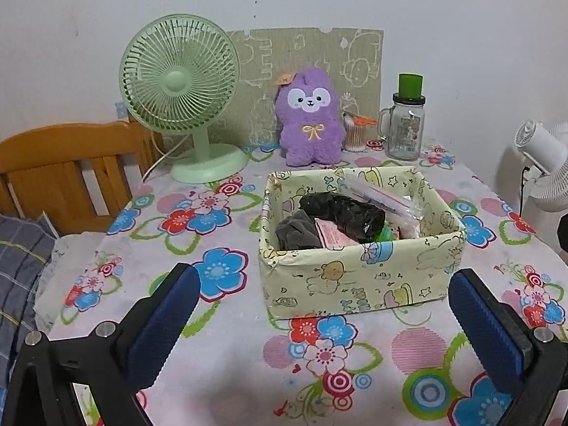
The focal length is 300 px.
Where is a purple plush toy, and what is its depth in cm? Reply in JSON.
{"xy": [307, 104], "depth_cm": 60.9}
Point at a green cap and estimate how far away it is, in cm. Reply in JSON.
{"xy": [410, 83], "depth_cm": 58.0}
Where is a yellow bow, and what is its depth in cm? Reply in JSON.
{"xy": [312, 131], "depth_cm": 60.1}
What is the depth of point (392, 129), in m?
0.632
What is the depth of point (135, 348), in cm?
6.0
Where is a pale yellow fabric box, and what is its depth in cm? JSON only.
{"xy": [358, 278], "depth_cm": 26.1}
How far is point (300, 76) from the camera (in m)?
0.647
